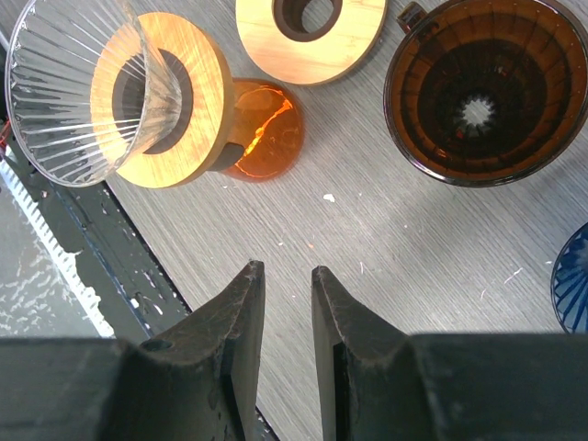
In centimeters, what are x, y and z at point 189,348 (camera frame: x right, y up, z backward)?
(-1.9, -2.4, -7.3)

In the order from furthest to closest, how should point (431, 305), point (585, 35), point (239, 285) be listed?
1. point (431, 305)
2. point (585, 35)
3. point (239, 285)

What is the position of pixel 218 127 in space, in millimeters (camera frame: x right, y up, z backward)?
(-41, 50, -215)

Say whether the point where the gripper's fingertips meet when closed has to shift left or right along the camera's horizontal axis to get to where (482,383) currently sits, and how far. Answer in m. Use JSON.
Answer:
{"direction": "right", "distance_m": 0.018}

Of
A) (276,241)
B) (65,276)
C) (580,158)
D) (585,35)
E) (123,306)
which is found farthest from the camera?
(65,276)

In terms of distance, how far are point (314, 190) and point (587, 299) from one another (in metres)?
0.209

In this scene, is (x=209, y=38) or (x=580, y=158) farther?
(x=580, y=158)

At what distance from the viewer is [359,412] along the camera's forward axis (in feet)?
0.182

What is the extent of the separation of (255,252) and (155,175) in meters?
0.160

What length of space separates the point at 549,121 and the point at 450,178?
66 millimetres

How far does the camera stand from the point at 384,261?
1.083 feet

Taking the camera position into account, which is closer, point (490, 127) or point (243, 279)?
point (243, 279)

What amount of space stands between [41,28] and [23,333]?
46.9 cm

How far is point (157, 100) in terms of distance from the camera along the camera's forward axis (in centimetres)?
18.3

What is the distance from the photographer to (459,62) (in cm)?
26.0

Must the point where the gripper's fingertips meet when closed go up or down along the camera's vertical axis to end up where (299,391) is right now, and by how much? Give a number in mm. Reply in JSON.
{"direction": "down", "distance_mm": 142}

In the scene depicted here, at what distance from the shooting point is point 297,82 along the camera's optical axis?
0.316 meters

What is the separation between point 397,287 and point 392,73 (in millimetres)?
172

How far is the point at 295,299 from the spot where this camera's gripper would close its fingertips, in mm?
223

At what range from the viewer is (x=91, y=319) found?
18.49 inches

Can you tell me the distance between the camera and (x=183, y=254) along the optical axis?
1.350ft

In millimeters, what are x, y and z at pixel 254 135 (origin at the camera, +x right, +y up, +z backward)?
(-34, 74, -346)

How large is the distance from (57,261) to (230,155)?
33.7 centimetres

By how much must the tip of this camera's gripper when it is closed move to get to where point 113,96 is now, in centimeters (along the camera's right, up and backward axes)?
(-10.4, 9.4, -8.6)

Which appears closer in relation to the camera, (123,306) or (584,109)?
(584,109)

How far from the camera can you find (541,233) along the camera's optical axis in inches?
11.15

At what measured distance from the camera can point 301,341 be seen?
36.7cm
